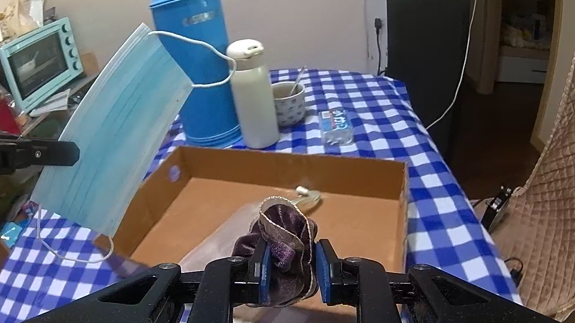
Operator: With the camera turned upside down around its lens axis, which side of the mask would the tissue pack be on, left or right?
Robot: left
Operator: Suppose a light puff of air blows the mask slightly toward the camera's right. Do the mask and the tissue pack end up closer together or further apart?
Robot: closer together
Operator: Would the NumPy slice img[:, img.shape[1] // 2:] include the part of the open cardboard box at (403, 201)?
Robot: yes
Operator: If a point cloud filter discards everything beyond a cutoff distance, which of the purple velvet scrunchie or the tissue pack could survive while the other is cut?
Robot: the purple velvet scrunchie
